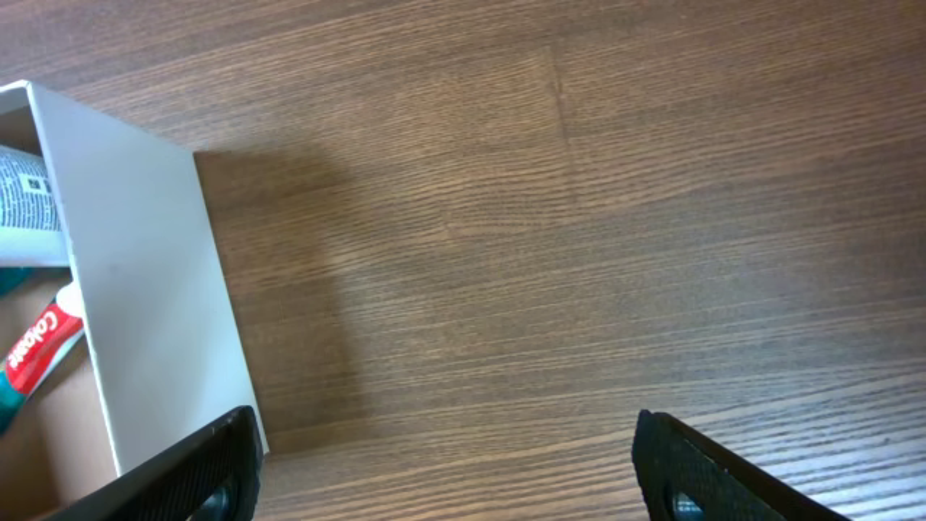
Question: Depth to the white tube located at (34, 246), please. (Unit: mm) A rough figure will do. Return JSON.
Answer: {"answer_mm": 200}

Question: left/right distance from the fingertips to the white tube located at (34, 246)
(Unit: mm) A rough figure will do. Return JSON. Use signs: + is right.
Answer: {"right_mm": -183}

